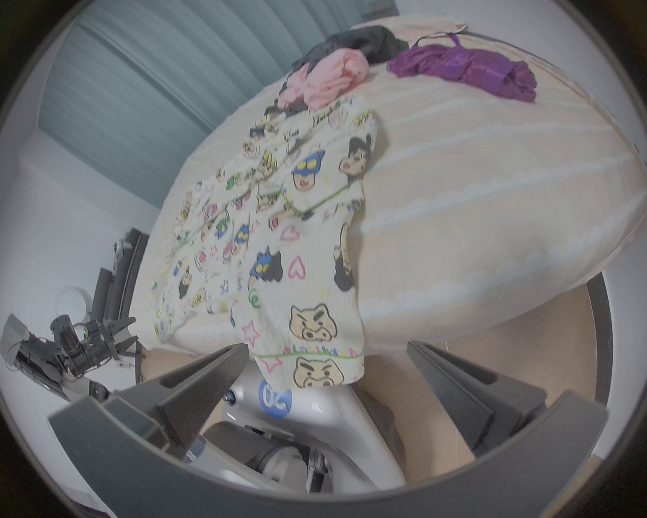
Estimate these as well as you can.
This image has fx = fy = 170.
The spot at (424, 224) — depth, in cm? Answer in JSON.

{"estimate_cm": 13.8}

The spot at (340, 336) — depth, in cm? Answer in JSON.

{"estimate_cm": 15.1}

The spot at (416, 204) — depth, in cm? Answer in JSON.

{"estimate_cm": 14.7}

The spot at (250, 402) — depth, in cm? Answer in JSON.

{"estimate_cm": 32.9}

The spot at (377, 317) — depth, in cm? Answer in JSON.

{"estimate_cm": 13.8}

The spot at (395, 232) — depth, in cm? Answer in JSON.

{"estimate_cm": 14.8}

